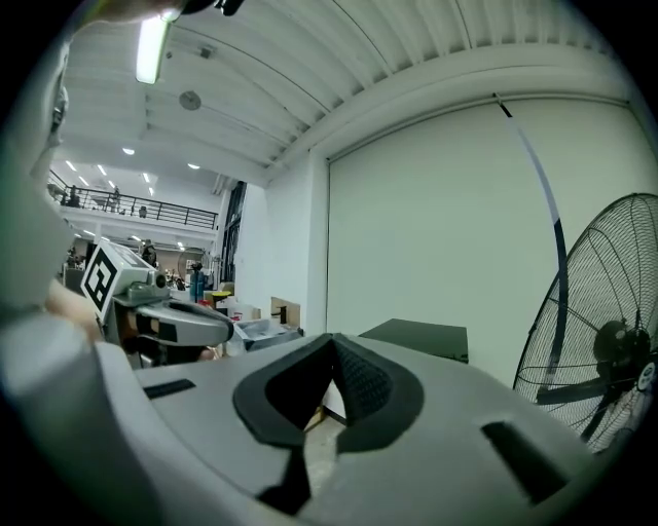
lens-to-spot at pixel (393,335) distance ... 0.5 metres
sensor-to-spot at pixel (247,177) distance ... 2.1 metres
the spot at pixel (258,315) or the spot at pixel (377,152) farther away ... The spot at pixel (258,315)
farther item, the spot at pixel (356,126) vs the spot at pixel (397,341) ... The spot at pixel (356,126)
